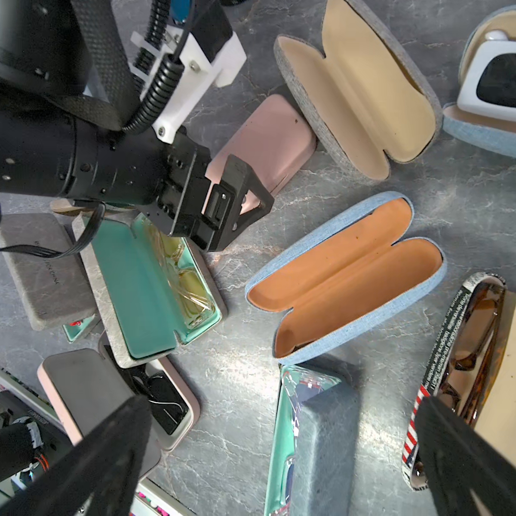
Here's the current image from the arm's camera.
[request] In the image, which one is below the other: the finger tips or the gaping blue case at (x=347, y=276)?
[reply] In the image, the finger tips are below the gaping blue case at (x=347, y=276).
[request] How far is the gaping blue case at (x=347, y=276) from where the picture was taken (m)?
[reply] 0.269 meters, roughly.
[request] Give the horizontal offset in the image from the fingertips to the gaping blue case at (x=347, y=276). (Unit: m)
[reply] About 0.062 meters to the right.
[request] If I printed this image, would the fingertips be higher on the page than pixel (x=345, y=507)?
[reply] Yes.
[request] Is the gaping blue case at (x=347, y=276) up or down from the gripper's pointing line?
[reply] It's down in the gripper's frame.
